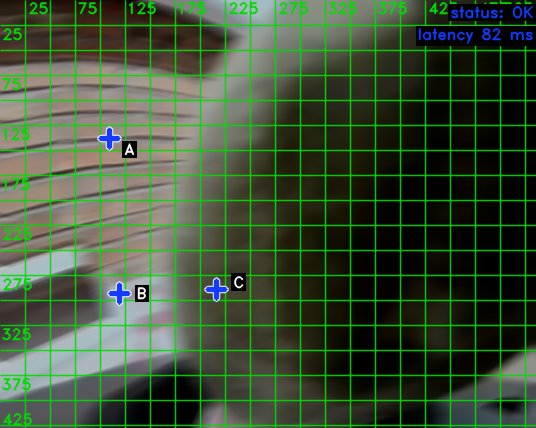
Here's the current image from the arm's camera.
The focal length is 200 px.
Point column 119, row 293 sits 30 centimetres from the camera.
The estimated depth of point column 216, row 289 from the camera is 5 centimetres.
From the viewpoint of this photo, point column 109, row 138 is 38 centimetres away.
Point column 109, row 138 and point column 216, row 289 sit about 51 centimetres from each other.
